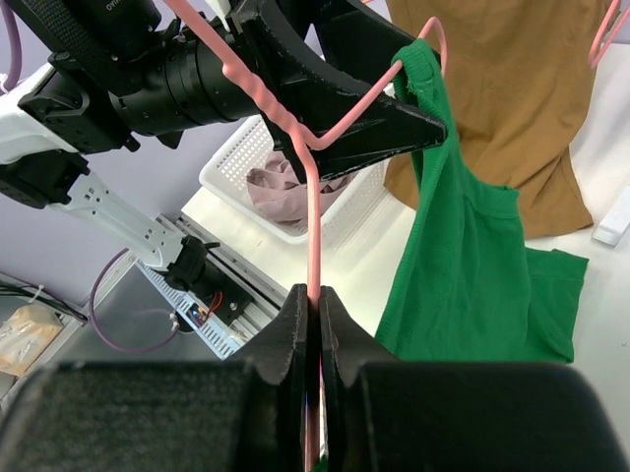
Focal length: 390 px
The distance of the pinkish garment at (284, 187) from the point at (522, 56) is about forty-four centimetres.
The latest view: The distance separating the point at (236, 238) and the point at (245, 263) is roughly eight centimetres.
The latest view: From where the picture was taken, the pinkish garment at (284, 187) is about seventy-five centimetres away.
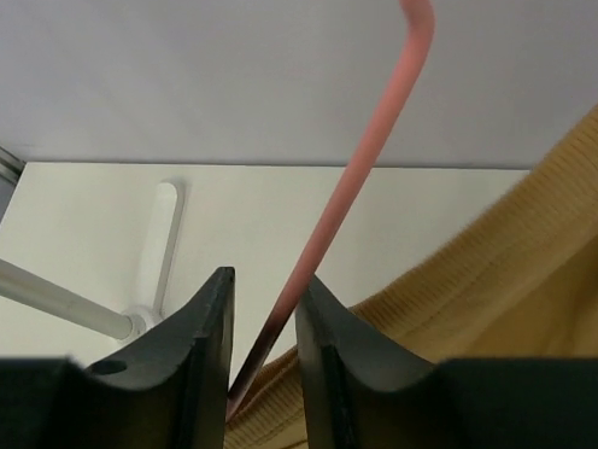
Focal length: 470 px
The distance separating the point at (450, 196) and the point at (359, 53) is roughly twenty centimetres.
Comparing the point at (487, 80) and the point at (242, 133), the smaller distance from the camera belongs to the point at (487, 80).
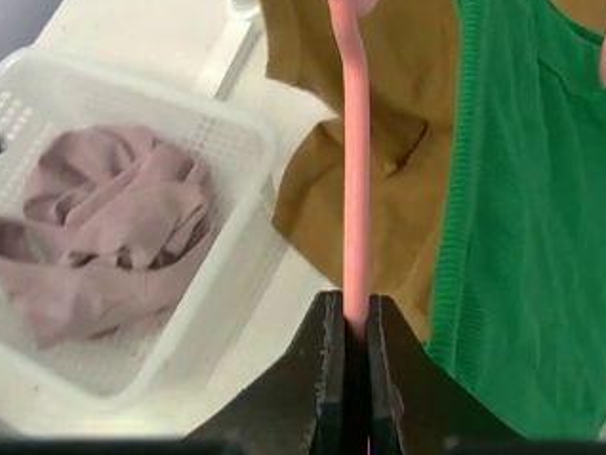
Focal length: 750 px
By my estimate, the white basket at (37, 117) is seventy-nine centimetres from the camera.
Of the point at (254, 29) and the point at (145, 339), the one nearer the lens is the point at (145, 339).
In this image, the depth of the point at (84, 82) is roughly seventy-three centimetres.
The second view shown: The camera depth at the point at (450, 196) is fifty-one centimetres.
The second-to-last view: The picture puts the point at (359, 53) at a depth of thirty-eight centimetres.
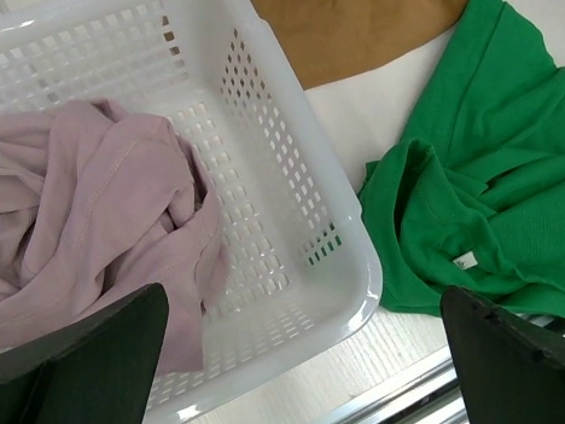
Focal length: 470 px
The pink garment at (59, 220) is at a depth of thirty-two centimetres.
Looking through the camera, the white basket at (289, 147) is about thirty-one centimetres away.
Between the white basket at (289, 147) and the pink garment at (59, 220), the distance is sixteen centimetres.
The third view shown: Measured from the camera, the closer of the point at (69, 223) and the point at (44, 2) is the point at (69, 223).
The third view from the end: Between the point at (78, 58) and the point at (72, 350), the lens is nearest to the point at (78, 58).
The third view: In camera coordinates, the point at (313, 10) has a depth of fifty-three centimetres.
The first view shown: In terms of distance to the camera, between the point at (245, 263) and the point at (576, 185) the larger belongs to the point at (245, 263).
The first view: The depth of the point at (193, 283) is sixty-nine centimetres.
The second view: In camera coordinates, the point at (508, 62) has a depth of thirty-seven centimetres.
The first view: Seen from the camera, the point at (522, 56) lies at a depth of fifty-six centimetres.
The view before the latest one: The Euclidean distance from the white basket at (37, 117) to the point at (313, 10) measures thirty-nine centimetres.
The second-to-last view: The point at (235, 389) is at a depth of sixty-four centimetres.
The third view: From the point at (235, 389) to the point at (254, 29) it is thirty-eight centimetres.
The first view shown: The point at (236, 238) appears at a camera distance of eighty-two centimetres.
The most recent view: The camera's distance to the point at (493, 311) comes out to eleven centimetres.
